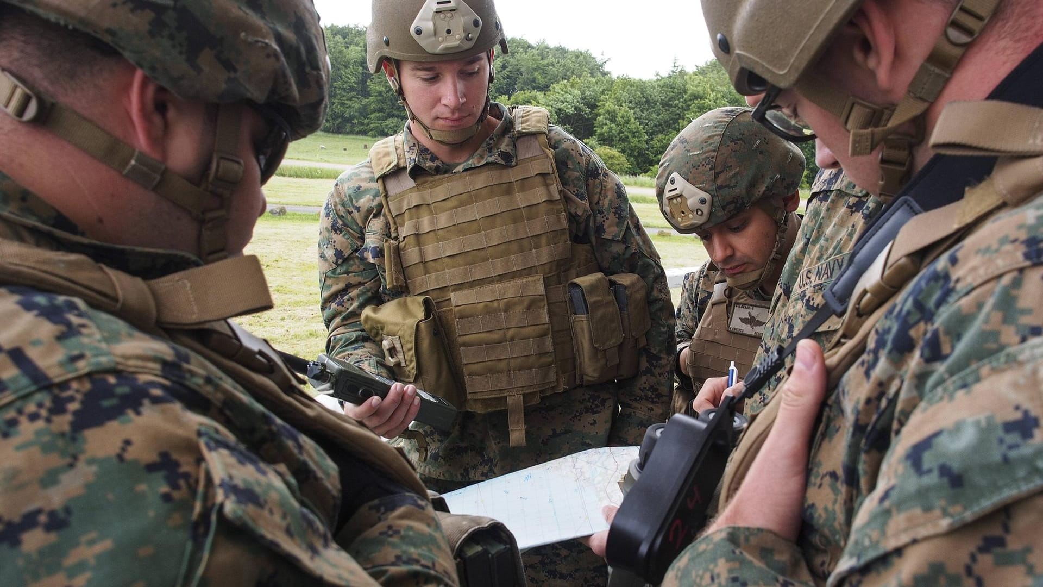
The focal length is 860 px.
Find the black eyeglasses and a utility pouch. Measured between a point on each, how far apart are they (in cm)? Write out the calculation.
Black eyeglasses: pixel (271, 143), depth ≈ 77.1 cm
Utility pouch: pixel (595, 328), depth ≈ 129.6 cm
Difference across the image ≈ 38.3 cm
Depth difference = 129.6 − 77.1 = 52.5 cm
Total distance = √(difference across the image² + depth difference²) = √(38.3² + 52.5²) = 65.0 cm
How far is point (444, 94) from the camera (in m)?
1.259
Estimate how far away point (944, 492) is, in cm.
55.7
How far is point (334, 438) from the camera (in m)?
0.767
